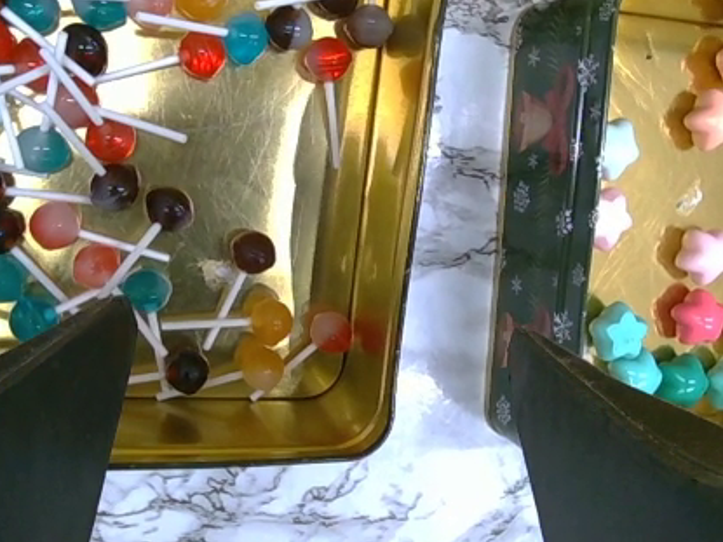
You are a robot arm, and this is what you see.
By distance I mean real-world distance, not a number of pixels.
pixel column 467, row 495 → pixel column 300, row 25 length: 0.19 m
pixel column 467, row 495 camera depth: 0.28 m
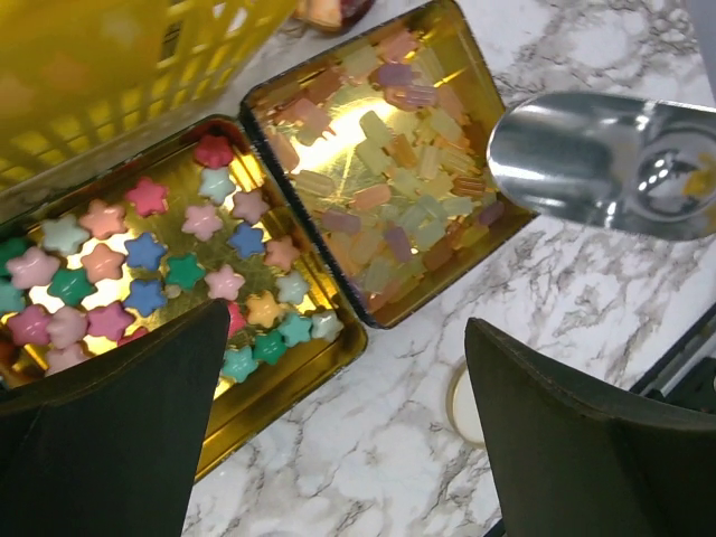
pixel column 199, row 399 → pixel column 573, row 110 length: 0.19 m
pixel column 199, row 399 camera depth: 0.13 m
